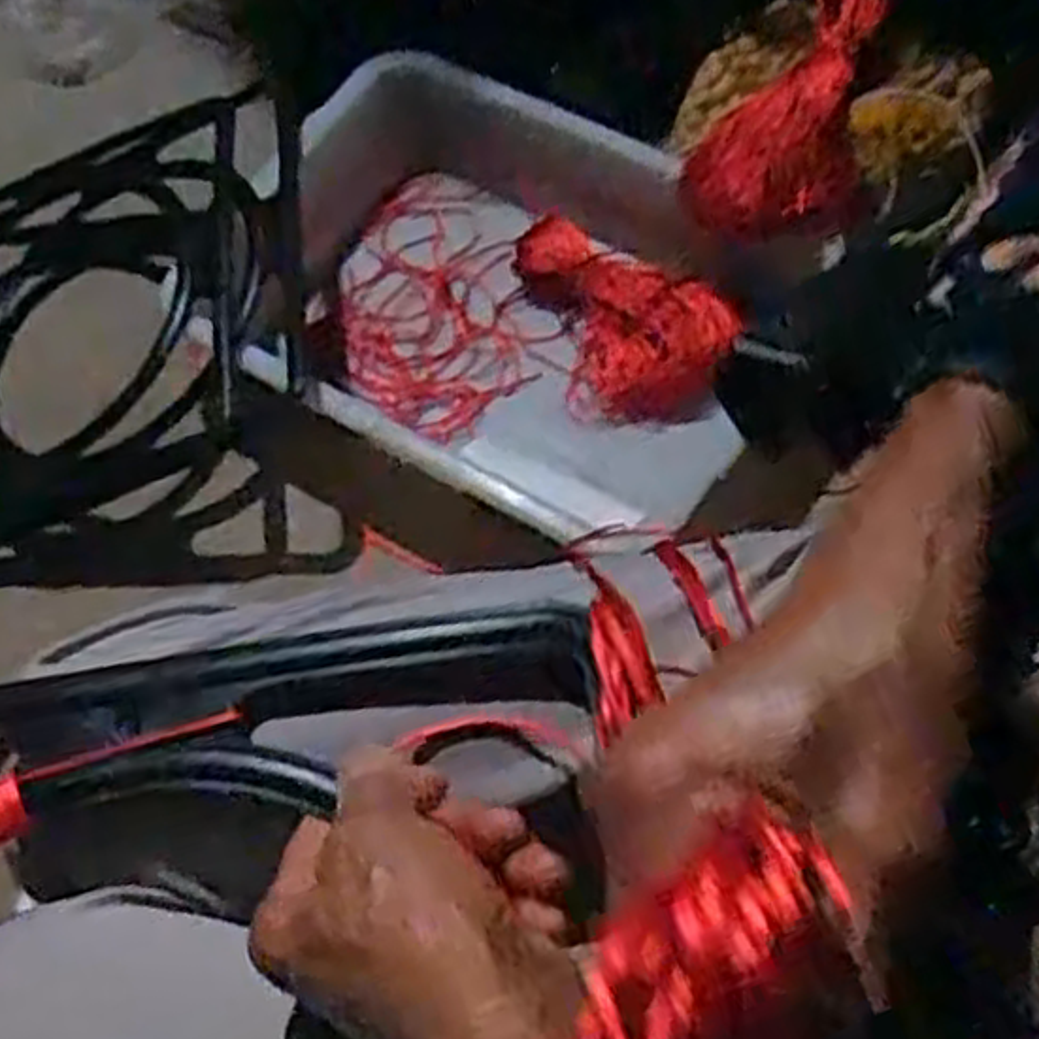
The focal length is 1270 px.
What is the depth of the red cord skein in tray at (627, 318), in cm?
93.2
